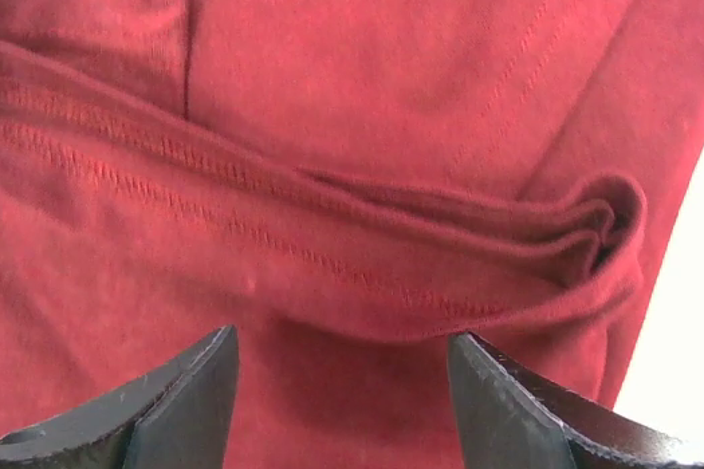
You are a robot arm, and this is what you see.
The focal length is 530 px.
1. Please say distance from gripper finger tip until the maroon cloth seen at 354,154.
0.053 m
